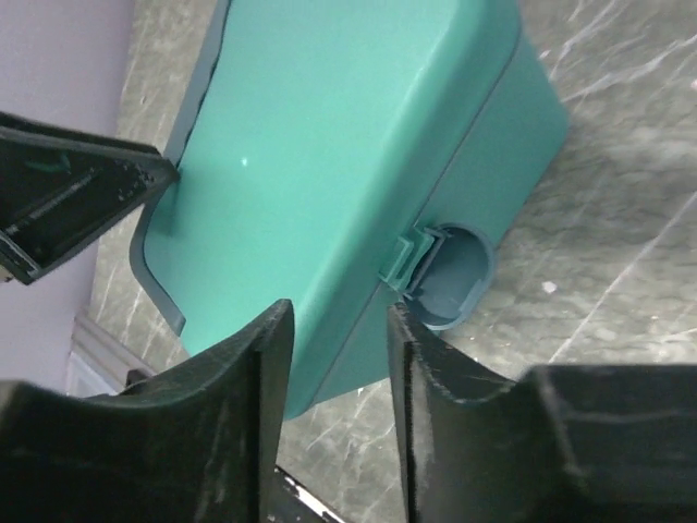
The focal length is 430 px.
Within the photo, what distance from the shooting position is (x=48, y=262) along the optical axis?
19.6 cm

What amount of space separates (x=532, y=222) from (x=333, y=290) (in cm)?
15.9

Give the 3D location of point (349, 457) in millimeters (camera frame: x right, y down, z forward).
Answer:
(-6, 160, 344)

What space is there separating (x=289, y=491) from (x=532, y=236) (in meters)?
0.301

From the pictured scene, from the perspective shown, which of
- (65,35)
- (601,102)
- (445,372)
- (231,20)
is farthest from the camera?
(65,35)

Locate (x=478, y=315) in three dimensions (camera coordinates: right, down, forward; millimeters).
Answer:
(82, 38, 286)

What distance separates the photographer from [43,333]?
63.7cm

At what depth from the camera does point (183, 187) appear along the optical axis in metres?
0.228

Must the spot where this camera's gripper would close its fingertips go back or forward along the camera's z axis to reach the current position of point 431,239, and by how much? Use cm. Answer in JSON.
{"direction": "forward", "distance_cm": 2.8}

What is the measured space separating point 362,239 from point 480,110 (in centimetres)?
6.5

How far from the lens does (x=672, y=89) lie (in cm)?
22.8

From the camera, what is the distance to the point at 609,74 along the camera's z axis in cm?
24.6

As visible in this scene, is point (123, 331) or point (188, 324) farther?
point (123, 331)

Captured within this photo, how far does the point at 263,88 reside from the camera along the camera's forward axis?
193mm

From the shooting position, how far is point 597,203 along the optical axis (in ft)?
0.810

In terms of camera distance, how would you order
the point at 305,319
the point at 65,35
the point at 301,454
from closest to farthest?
1. the point at 305,319
2. the point at 301,454
3. the point at 65,35

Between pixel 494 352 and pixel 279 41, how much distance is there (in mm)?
220

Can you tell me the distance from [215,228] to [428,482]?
17.0 centimetres

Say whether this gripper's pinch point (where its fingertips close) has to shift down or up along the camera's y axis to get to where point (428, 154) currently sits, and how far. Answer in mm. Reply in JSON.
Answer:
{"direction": "up", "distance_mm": 54}

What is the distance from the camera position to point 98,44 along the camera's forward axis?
1.952 feet

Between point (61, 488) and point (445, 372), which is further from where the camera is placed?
point (445, 372)

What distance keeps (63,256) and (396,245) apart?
0.515 feet

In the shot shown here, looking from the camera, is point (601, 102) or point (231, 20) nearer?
point (231, 20)

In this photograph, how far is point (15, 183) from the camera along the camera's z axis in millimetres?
186

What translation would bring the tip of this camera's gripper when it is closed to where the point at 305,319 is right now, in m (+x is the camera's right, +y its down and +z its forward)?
(-0.017, 0.008, 0.023)

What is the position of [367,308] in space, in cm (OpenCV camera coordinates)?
(0.5, 2.2, 18.7)

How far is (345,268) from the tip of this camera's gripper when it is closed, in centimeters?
2.1
